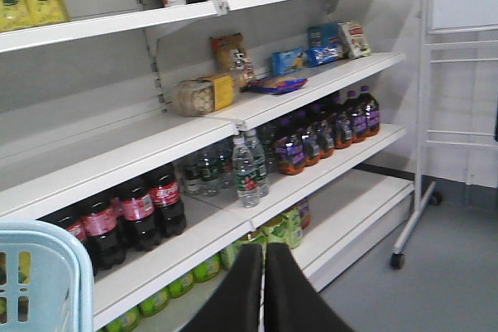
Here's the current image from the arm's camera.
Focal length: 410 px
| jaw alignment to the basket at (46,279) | left: 16.8 centimetres, down: 12.5 centimetres |
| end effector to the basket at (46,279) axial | 17.3 centimetres |
